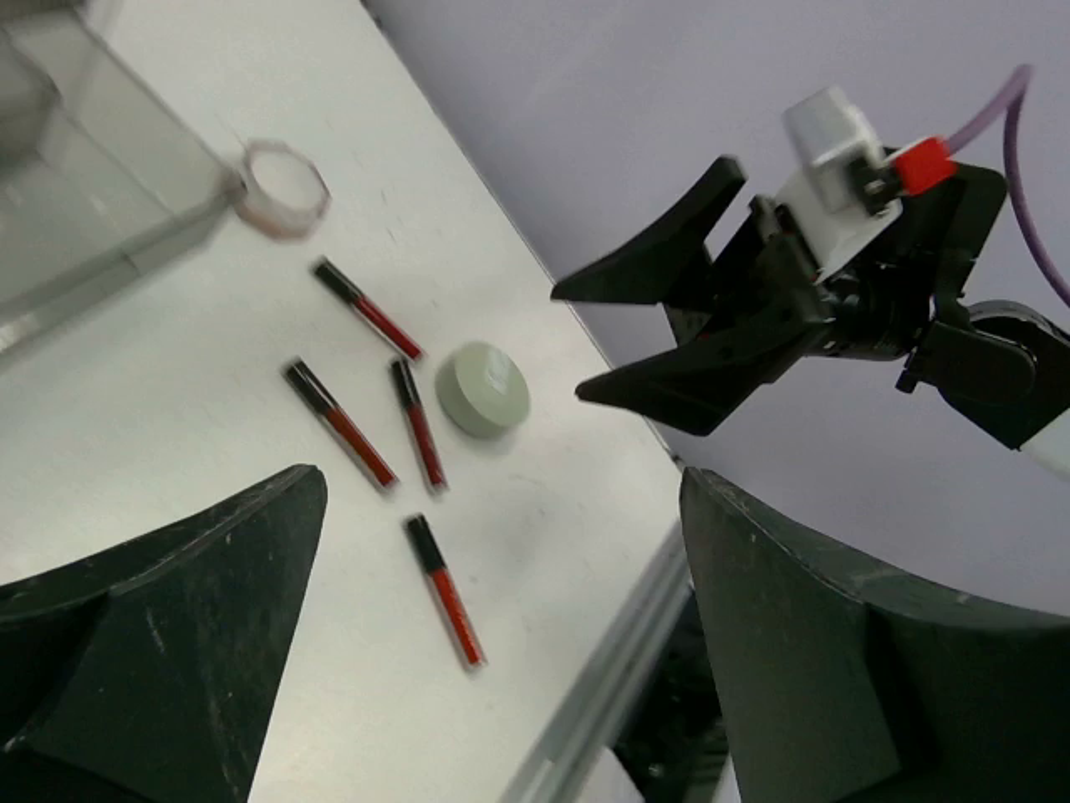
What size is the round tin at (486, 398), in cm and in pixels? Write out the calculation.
True span: about 7.3 cm
Edges: (457, 350), (506, 432)
Span in the image = sqrt((506 - 457)^2 + (432 - 350)^2) = 96 px
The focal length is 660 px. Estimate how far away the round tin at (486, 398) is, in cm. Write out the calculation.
Distance = focal length * true span / span in the image = 660 * 7.3 / 96 = 50.2 cm
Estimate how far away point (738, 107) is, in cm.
62.7
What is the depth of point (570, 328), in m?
0.690
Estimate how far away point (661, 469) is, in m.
0.689
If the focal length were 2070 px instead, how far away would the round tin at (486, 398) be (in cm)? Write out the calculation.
Distance = focal length * true span / span in the image = 2070 * 7.3 / 96 = 157.4 cm
